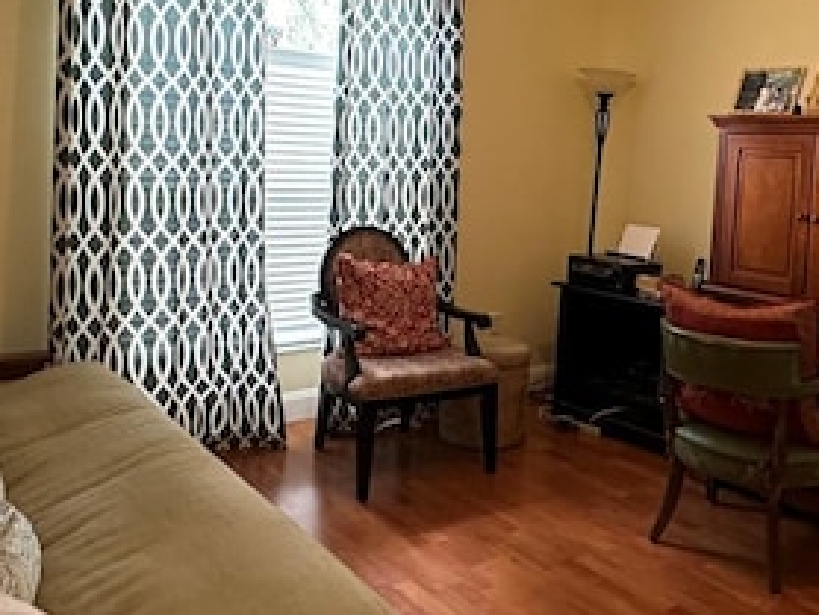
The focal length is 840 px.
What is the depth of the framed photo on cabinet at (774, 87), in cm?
390.6
